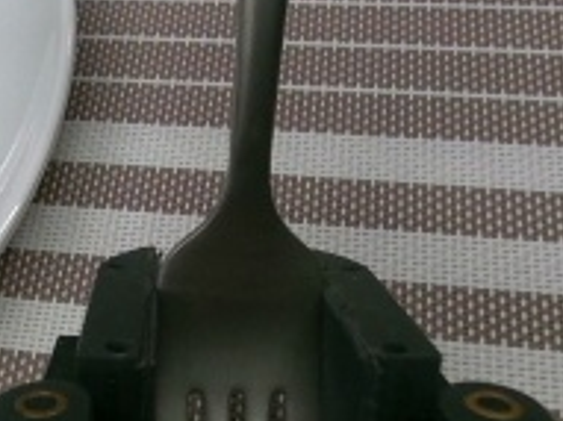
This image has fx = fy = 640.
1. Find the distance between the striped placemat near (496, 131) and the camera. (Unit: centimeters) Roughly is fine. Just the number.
15
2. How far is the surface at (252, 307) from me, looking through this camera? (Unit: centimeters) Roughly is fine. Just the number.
9
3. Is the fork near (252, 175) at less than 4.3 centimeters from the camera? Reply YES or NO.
NO
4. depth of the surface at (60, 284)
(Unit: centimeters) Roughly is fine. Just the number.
13
